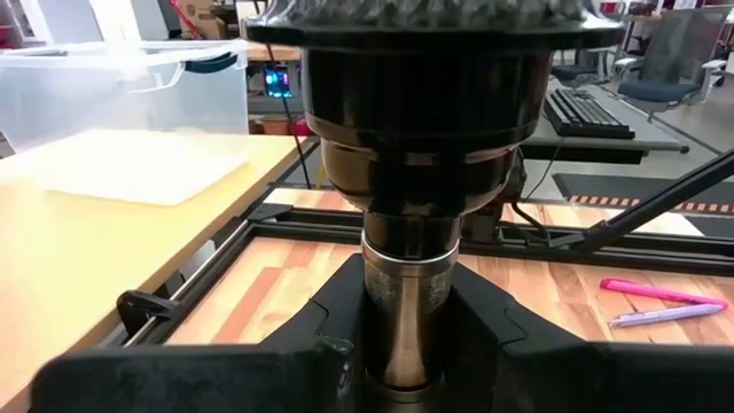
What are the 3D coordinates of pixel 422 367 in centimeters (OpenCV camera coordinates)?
(1.2, 3.6, 8.4)

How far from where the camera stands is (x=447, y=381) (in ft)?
0.29

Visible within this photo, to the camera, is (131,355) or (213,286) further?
(213,286)

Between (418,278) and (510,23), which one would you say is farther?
(418,278)

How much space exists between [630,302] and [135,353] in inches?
20.30

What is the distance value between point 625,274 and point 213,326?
0.50 m

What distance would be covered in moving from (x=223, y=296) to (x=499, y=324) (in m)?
0.44

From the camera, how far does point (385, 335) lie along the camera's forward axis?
8.1cm

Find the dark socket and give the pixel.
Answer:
(413, 127)

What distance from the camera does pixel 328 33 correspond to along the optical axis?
0.05 meters

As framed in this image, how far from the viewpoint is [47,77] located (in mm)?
552

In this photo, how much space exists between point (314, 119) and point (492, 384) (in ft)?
0.18

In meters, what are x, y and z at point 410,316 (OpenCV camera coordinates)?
(0.008, 0.022, 0.078)

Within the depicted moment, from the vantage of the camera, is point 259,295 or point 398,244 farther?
point 259,295

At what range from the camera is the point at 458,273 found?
0.09m

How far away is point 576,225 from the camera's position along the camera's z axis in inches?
21.53

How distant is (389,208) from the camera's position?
67 millimetres

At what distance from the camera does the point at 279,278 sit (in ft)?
1.54
